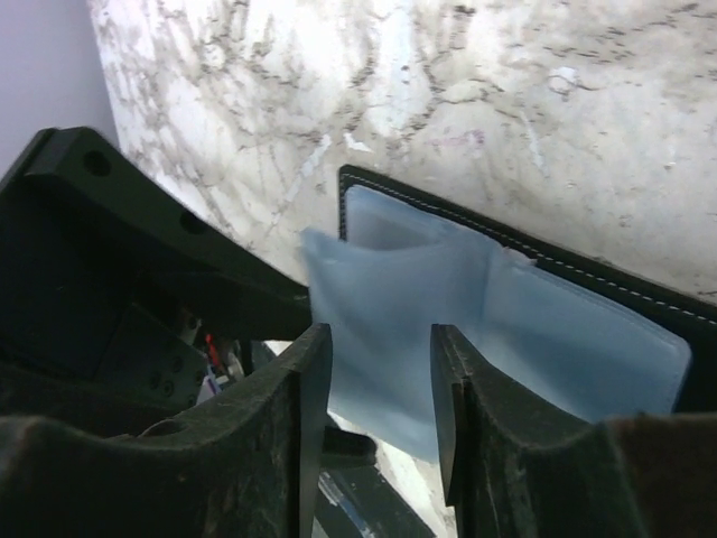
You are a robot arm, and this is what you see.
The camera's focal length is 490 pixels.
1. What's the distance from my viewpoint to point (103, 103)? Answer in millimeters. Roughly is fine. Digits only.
604
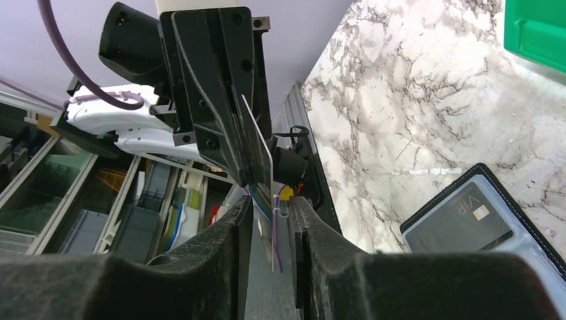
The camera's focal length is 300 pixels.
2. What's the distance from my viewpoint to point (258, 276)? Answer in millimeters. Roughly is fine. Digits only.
601
